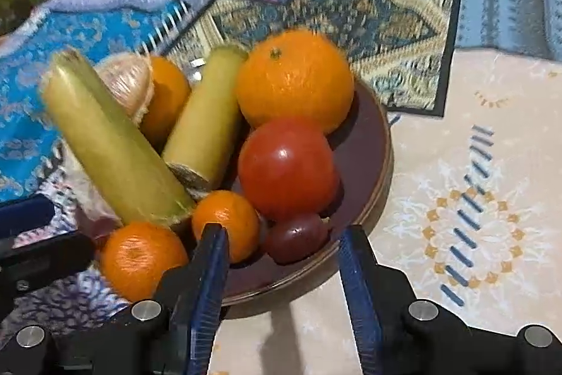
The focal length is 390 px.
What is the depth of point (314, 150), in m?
0.172
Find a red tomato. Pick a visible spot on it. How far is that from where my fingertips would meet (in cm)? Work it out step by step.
Where the fingertips would meet: pixel (283, 250), depth ≈ 12.9 cm
Red tomato: pixel (286, 159), depth ≈ 17.1 cm
Ahead = object depth - fingertip depth = 17.1 - 12.9 = 4.2 cm
Right of the fingertips ≈ 0.2 cm
Down from the fingertips ≈ -2.9 cm
Total distance = sqrt(ahead^2 + right^2 + down^2) = sqrt(4.2^2 + 0.2^2 + (-2.9)^2) = 5.1 cm
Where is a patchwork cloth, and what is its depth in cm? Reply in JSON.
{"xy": [394, 24], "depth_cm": 29.7}
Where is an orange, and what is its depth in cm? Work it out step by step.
Position in the image: (293, 73)
Edges: (238, 74), (353, 85)
Apparent span = sqrt((353 - 238)^2 + (85 - 74)^2) = 116 px
Physical span ≈ 6.6 cm
Depth = focal length * physical span / apparent span = 390 * 6.6 / 116 = 22.2 cm
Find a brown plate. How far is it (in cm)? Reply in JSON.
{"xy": [363, 155], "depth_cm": 20.5}
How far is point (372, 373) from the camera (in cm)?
7.1
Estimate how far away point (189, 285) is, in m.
0.086
